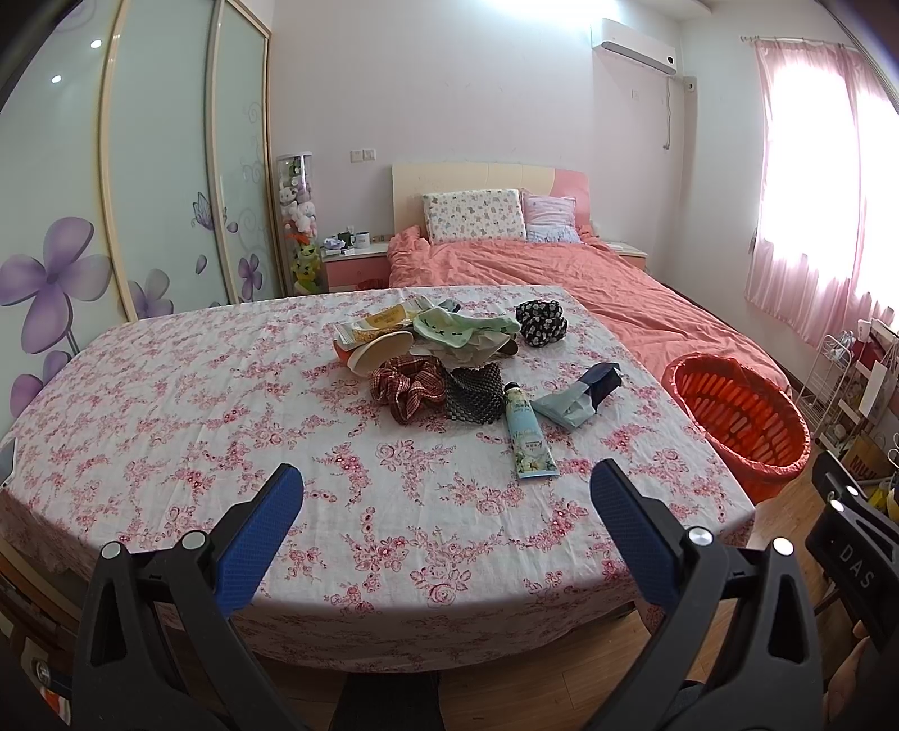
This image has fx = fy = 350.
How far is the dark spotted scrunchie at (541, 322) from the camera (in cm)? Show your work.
Real size ≈ 6.4 cm
Edges: (536, 300), (548, 343)
Size in the image = √((548 - 536)² + (343 - 300)²) = 45 px
Depth = focal length × real size / size in the image = 350 × 6.4 / 45 = 49.8 cm
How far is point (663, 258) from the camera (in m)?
2.842
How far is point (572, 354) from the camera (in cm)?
46.7
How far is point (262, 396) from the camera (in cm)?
37.9
